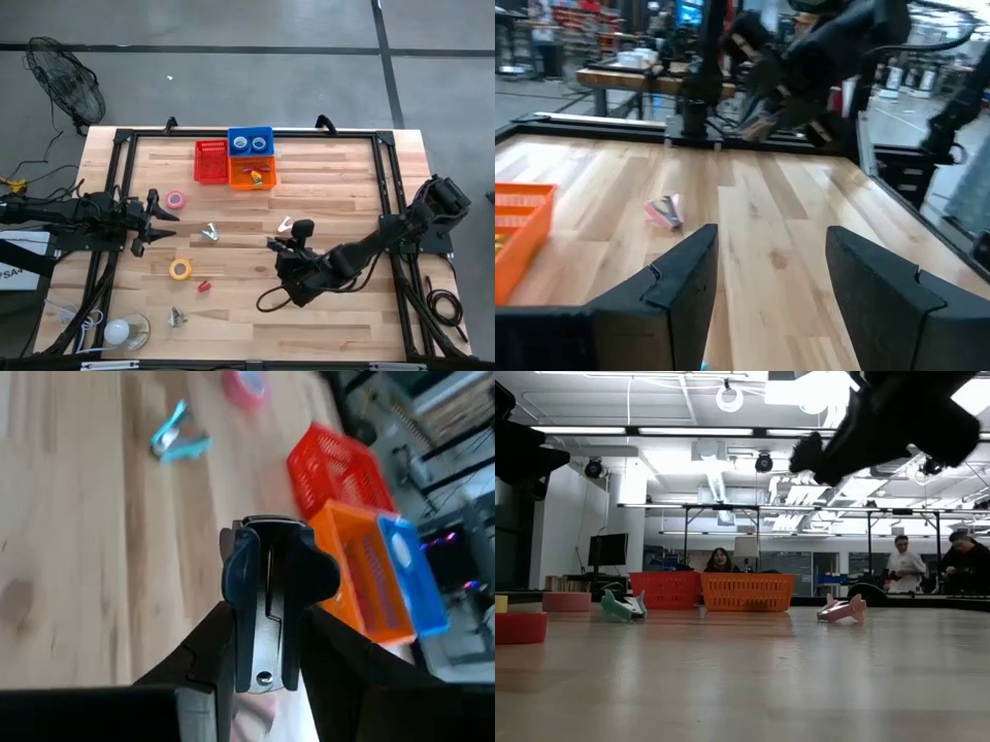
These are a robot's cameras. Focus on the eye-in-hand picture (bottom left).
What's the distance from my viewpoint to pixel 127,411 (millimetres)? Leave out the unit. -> 284
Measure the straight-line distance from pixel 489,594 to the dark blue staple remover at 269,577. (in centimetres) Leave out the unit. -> 313
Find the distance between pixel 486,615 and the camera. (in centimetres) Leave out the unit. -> 268
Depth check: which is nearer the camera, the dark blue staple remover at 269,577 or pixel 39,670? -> dark blue staple remover at 269,577
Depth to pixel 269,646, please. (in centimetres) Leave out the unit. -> 10
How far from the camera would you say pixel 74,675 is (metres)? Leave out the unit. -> 0.19
